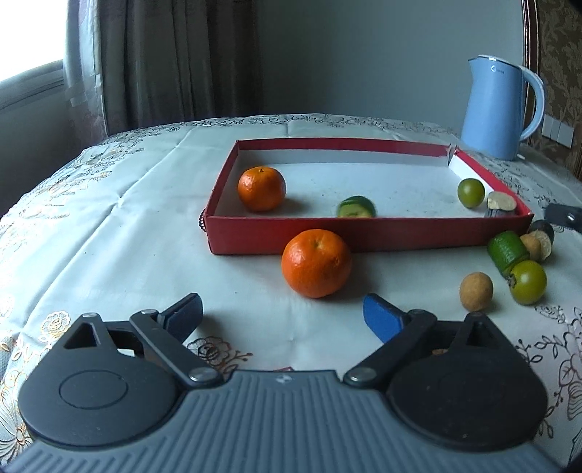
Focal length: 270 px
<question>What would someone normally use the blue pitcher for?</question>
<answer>Holding and pouring drinks</answer>
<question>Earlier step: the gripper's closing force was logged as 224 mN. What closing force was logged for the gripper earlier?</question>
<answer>224 mN</answer>
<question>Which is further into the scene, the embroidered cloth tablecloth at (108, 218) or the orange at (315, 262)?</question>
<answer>The embroidered cloth tablecloth</answer>
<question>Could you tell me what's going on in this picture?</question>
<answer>A dark gripper reaches over a cloth-covered table holding a tray, a pitcher and several round orange, green and brown items.</answer>
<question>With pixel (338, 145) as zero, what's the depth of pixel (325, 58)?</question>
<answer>71.3 cm</answer>
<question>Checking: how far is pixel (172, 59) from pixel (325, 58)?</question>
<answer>68.3 cm</answer>
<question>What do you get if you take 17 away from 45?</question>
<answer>28</answer>
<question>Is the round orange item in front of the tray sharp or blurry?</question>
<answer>Fairly sharp</answer>
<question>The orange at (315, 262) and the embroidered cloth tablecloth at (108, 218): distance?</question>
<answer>22.9 cm</answer>
